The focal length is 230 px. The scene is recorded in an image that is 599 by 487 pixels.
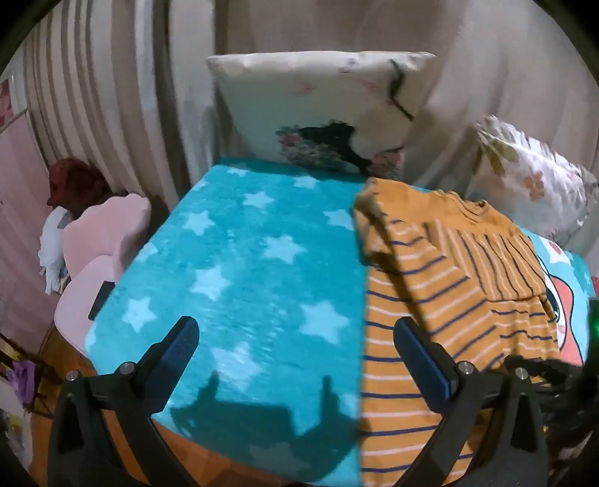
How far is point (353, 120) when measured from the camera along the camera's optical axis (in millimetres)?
326

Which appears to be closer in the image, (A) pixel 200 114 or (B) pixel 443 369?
(B) pixel 443 369

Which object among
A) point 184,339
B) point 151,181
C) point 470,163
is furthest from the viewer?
point 151,181

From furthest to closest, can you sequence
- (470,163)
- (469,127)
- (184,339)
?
1. (470,163)
2. (469,127)
3. (184,339)

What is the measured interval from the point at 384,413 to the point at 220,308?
0.720ft

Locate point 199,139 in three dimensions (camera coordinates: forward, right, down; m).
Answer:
(0.424, -0.210, -0.238)

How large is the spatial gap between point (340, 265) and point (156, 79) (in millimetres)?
575

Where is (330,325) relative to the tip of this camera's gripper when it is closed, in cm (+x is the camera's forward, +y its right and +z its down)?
(11.9, 3.8, 5.1)

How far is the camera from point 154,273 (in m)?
0.290

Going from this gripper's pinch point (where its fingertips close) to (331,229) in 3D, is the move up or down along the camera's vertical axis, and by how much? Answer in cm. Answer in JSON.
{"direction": "up", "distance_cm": 6.7}

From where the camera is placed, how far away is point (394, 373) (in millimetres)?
200

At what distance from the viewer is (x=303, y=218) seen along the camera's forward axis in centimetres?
36.4

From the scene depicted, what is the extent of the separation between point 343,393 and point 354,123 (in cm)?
38.2

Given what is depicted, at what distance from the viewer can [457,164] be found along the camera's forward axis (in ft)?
1.318

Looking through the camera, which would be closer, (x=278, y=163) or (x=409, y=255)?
(x=409, y=255)

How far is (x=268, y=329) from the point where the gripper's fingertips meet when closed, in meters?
0.132

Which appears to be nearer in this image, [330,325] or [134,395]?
[134,395]

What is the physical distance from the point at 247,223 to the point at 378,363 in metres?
0.271

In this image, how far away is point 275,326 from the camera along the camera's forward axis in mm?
248

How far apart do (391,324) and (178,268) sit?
29.0cm

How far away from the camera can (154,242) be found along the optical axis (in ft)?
1.061

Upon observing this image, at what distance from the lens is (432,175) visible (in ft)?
1.489

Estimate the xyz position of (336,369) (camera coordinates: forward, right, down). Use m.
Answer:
(0.215, 0.041, 0.126)

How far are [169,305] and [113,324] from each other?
9.9 centimetres

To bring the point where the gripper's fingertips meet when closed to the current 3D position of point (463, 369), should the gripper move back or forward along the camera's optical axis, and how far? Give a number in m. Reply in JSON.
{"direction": "back", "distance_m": 0.072}

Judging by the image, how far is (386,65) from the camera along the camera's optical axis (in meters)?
0.232

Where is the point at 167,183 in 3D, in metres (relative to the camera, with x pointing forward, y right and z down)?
(0.535, -0.352, -0.180)
